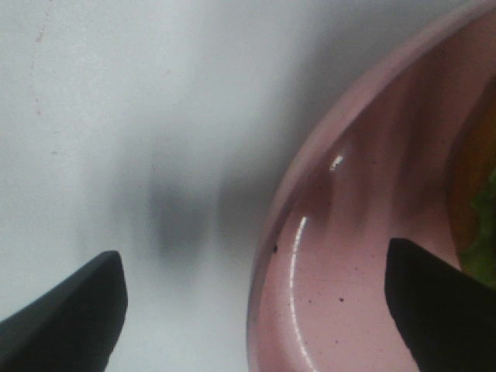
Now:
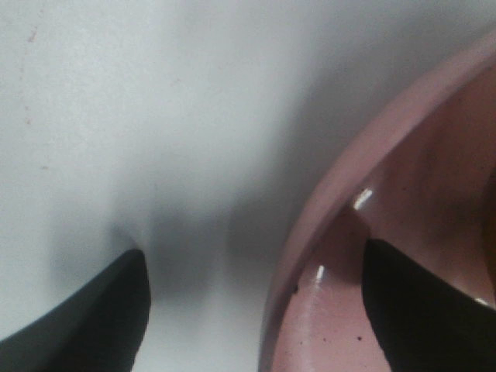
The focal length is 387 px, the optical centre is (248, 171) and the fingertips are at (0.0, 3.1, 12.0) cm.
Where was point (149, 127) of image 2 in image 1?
[144, 114]
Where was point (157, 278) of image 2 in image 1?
[156, 246]
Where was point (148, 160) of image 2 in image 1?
[144, 143]
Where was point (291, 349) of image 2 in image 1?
[279, 310]
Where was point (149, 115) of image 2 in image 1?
[144, 103]
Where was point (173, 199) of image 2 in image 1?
[167, 177]
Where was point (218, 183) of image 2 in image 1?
[207, 161]
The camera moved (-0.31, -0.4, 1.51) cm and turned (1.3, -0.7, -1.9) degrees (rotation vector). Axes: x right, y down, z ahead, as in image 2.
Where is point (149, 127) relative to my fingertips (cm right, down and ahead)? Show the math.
Match in image 1: (144, 114)
Lens distortion: small
Without the rotation = (144, 114) rotated by (-1.3, 0.7, 1.9) degrees = (151, 120)
Disparity in y = 120 − 127 = -7 px, too small to triangulate
Estimated depth ≈ 10.1 cm
Right of the camera = (x − centre x) × depth / focal length = (149 − 248) × 10.1 / 387 = -2.6 cm
Down from the camera = (y − centre y) × depth / focal length = (127 − 171) × 10.1 / 387 = -1.1 cm
From the fingertips = (right, down, depth) − fingertips = (-2.6, -1.1, 10.1) − (0.0, 3.1, 12.0) = (-2.6, -4.2, -1.9) cm
Would closing now pinch that exact spot? no
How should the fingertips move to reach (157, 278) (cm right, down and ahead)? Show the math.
Match in image 1: (156, 246)
Lens distortion: small
Without the rotation = (156, 246) rotated by (-1.3, 0.7, 1.9) degrees = (158, 252)
Disparity in y = 252 − 278 = -26 px
Pixels from centre = 252 − 171 = 81 px
Depth = (focal length × move down − pixels from centre × move ahead) / disparity = (387 × (-0.4) − 81 × 1.51) / (-26) = (-154.8 − 122.31) / (-26) = -277.11 / (-26) = 10.7 cm
Right of the camera = (x − centre x) × depth / focal length = (157 − 248) × 10.7 / 387 = -2.5 cm
Down from the camera = (y − centre y) × depth / focal length = (278 − 171) × 10.7 / 387 = 3.0 cm
From the fingertips = (right, down, depth) − fingertips = (-2.5, 3.0, 10.7) − (0.0, 3.1, 12.0) = (-2.5, -0.1, -1.3) cm
Would closing now pinch that exact spot? maybe
